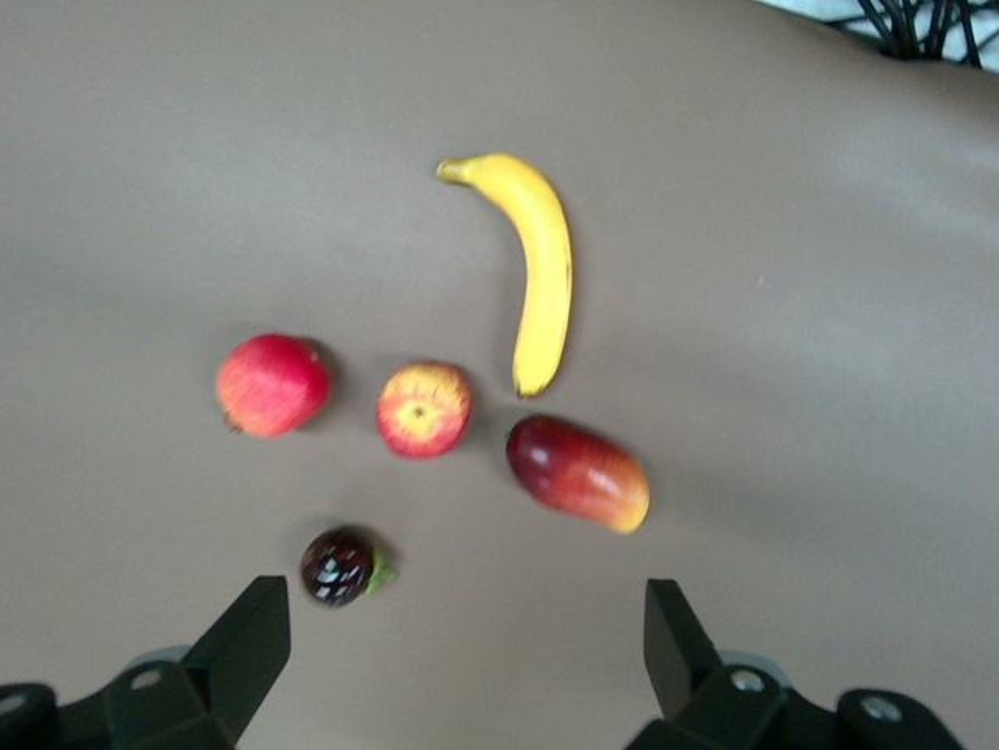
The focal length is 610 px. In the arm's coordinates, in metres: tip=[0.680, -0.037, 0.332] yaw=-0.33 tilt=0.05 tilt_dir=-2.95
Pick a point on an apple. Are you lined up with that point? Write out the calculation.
Apple: pixel (425, 402)
Going straight down, the gripper lands at: (510, 411)
Offset right in the image ~ -0.058 m
Offset up in the image ~ 0.018 m
Image right, in the arm's axes = (cos(yaw), sin(yaw)) = (cos(-0.33), sin(-0.33)) = (0.946, -0.324)
Image up, in the arm's axes = (-sin(yaw), cos(yaw)) = (0.324, 0.946)
Move = offset right * image right + offset up * image up = -0.058 * (0.946, -0.324) + 0.018 * (0.324, 0.946) = (-0.049, 0.036) m
New position = tip + move = (0.680, -0.037) + (-0.049, 0.036) = (0.631, -0.001) m
Distance to move = sqrt((-0.049)**2 + 0.036**2) = 0.061 m
Lined up (within 0.02 m)? 0.061 >= 0.02, so no
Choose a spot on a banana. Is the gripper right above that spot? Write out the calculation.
Banana: pixel (504, 178)
Going straight down, the gripper lands at: (510, 411)
Offset right in the image ~ 0.002 m
Offset up in the image ~ 0.177 m
Image right, in the arm's axes = (cos(yaw), sin(yaw)) = (cos(-0.33), sin(-0.33)) = (0.946, -0.324)
Image up, in the arm's axes = (-sin(yaw), cos(yaw)) = (0.324, 0.946)
Move = offset right * image right + offset up * image up = 0.002 * (0.946, -0.324) + 0.177 * (0.324, 0.946) = (0.059, 0.167) m
New position = tip + move = (0.680, -0.037) + (0.059, 0.167) = (0.739, 0.130) m
Distance to move = sqrt(0.059**2 + 0.167**2) = 0.177 m
Lined up (within 0.02 m)? 0.177 >= 0.02, so no
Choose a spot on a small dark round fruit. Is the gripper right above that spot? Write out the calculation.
Small dark round fruit: pixel (337, 561)
Going straight down, the gripper lands at: (510, 411)
Offset right in the image ~ -0.136 m
Offset up in the image ~ -0.111 m
Image right, in the arm's axes = (cos(yaw), sin(yaw)) = (cos(-0.33), sin(-0.33)) = (0.946, -0.324)
Image up, in the arm's axes = (-sin(yaw), cos(yaw)) = (0.324, 0.946)
Move = offset right * image right + offset up * image up = -0.136 * (0.946, -0.324) + (-0.111) * (0.324, 0.946) = (-0.165, -0.061) m
New position = tip + move = (0.680, -0.037) + (-0.165, -0.061) = (0.515, -0.098) m
Distance to move = sqrt((-0.165)**2 + (-0.061)**2) = 0.176 m
Lined up (within 0.02 m)? 0.176 >= 0.02, so no
